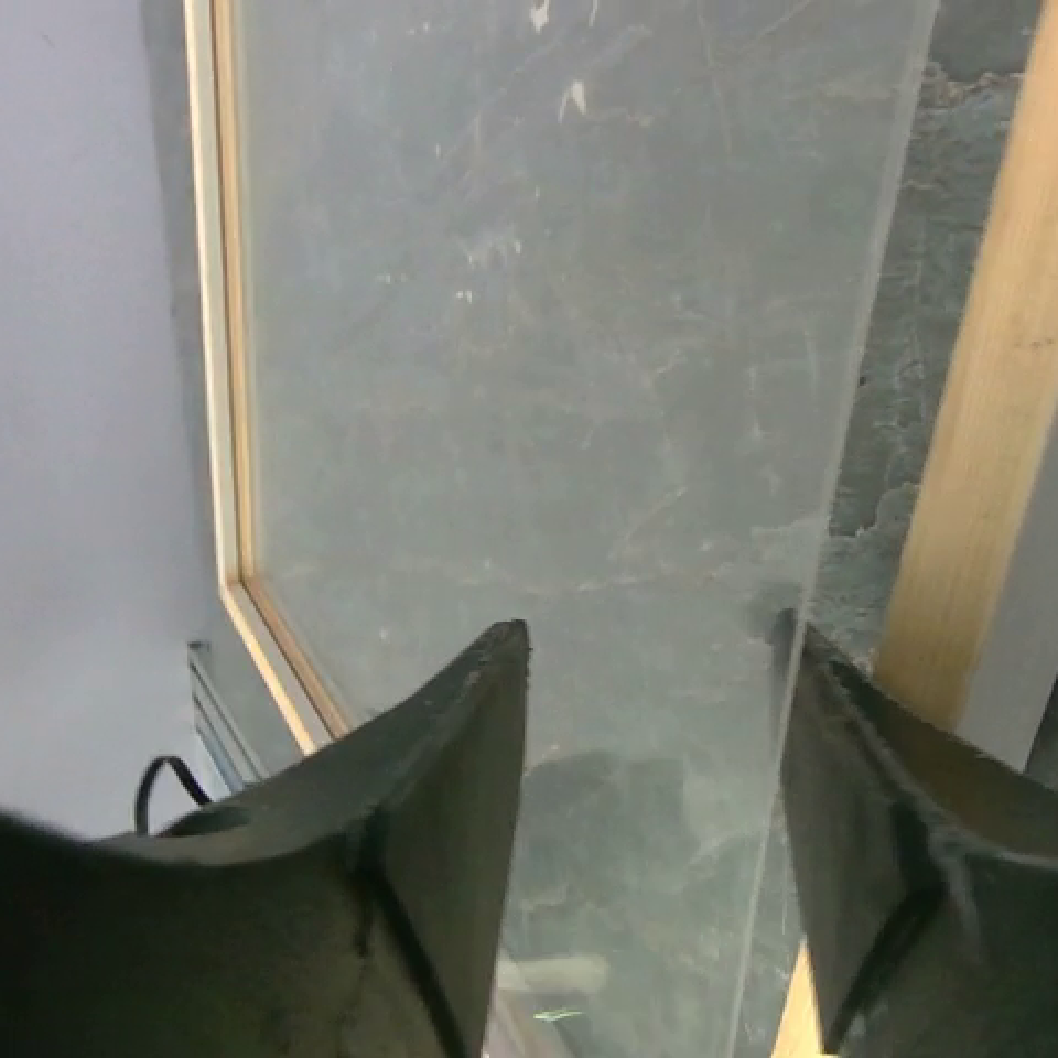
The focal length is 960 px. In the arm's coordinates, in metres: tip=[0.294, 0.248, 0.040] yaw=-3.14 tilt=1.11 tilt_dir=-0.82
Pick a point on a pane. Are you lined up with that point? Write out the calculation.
Pane: pixel (571, 181)
Going straight down, the gripper lands at: (805, 607)
Gap right in the image: about -0.073 m
Gap up in the image: about 0.082 m
Image right, in the arm's axes = (cos(yaw), sin(yaw)) = (cos(-3.14), sin(-3.14)) = (-1.000, -0.002)
Image up, in the arm's axes = (-sin(yaw), cos(yaw)) = (0.002, -1.000)
Move = gap right * image right + gap up * image up = -0.073 * (-1.000, -0.002) + 0.082 * (0.002, -1.000) = (0.073, -0.082) m
New position = tip + move = (0.294, 0.248) + (0.073, -0.082) = (0.367, 0.166) m
Distance to move = sqrt(0.073^2 + (-0.082)^2) = 0.110 m
Lined up (within 0.02 m)? 0.110 >= 0.02, so no
